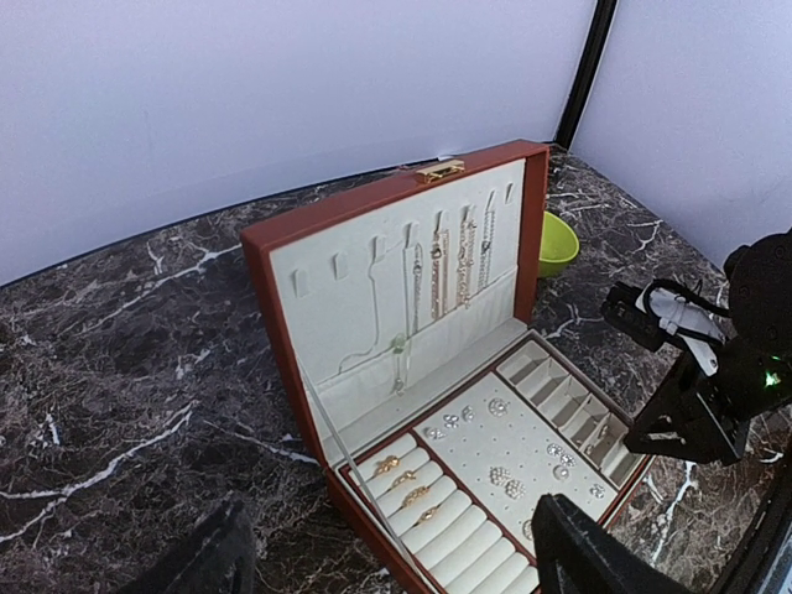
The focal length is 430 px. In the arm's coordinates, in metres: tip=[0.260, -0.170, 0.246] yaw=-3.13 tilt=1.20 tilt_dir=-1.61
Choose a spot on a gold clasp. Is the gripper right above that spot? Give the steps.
Gold clasp: pixel (438, 172)
Where the gripper would land: below the image
Gap right in the image ≈ 0.033 m
Gap up in the image ≈ 0.207 m
Image right, in the arm's axes = (cos(yaw), sin(yaw)) = (cos(-3.13), sin(-3.13)) = (-1.000, -0.012)
Image up, in the arm's axes = (-sin(yaw), cos(yaw)) = (0.012, -1.000)
Move = gap right × image right + gap up × image up = 0.033 × (-1.000, -0.012) + 0.207 × (0.012, -1.000) = (-0.031, -0.207) m
New position = tip + move = (0.260, -0.170) + (-0.031, -0.207) = (0.229, -0.377) m
Distance to move = √((-0.031)² + (-0.207)²) = 0.209 m
Lined up (within 0.02 m)? 0.209 ≥ 0.02, so no
